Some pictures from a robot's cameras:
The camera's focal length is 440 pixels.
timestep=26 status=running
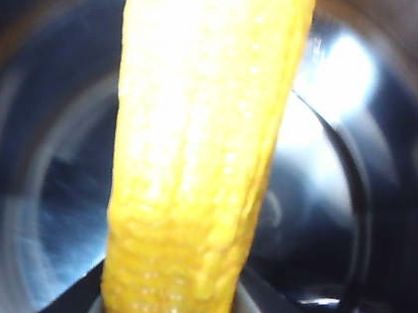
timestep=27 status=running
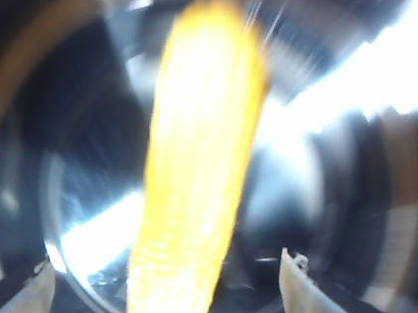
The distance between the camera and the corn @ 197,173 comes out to 6 inches.
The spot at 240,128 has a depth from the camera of 6 inches.
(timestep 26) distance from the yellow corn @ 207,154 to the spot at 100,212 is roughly 4 inches
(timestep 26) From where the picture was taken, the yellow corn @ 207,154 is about 4 inches away.
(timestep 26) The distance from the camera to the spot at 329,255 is 7 inches.
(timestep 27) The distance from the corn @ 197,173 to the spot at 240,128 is 1 inch.
